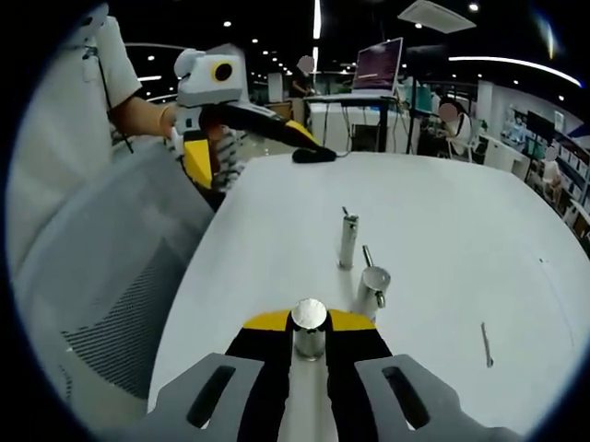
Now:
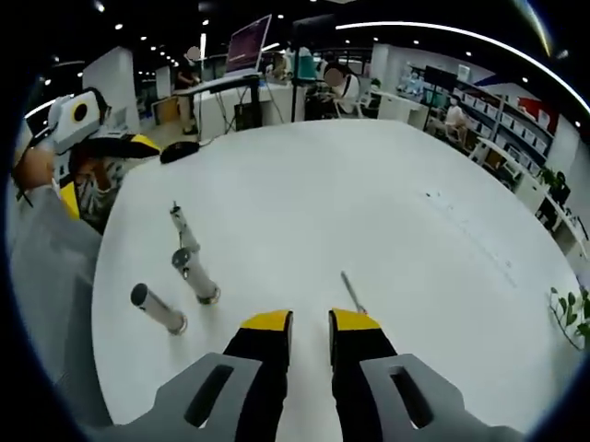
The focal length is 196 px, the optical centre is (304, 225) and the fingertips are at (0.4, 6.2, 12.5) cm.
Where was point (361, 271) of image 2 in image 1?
[494, 326]
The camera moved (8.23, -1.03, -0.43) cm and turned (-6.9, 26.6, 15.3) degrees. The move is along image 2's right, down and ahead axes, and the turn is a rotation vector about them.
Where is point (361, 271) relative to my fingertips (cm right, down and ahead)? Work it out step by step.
Same point in image 1: (494, 326)
Lens distortion: too large to triangulate
Depth by eye: about 20.4 cm
Right of the camera: about 6.2 cm
Down from the camera: about 5.1 cm
Offset = (right, down, depth) - fingertips = (6.2, 5.1, 20.4) - (0.4, 6.2, 12.5) = (5.8, -1.1, 7.9) cm
If I closed now, would that point be between the fingertips? no
